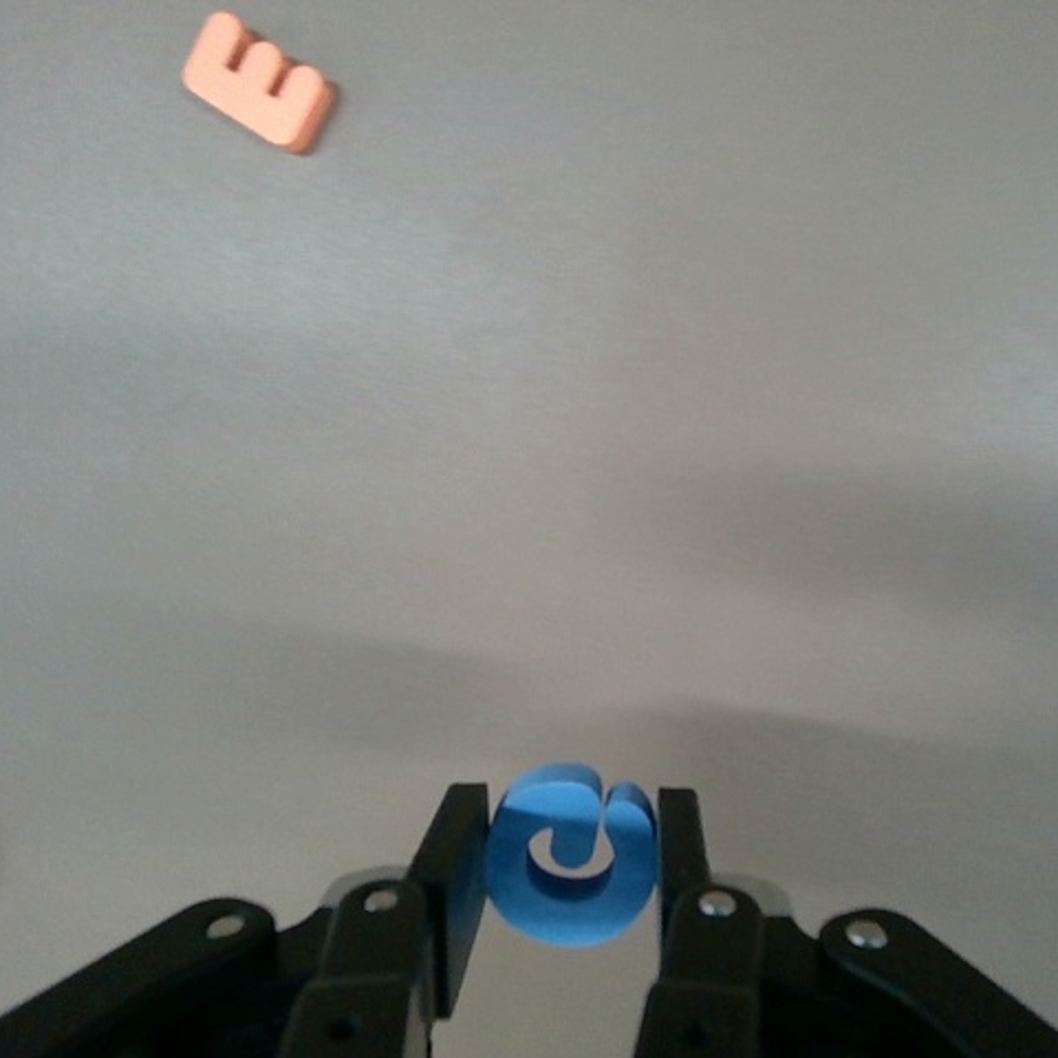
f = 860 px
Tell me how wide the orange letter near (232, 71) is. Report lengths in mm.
20 mm
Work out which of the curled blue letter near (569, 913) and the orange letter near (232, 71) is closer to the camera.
the curled blue letter
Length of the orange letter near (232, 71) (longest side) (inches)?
1.3 in
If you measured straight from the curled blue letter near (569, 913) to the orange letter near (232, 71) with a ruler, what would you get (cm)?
20.7 cm
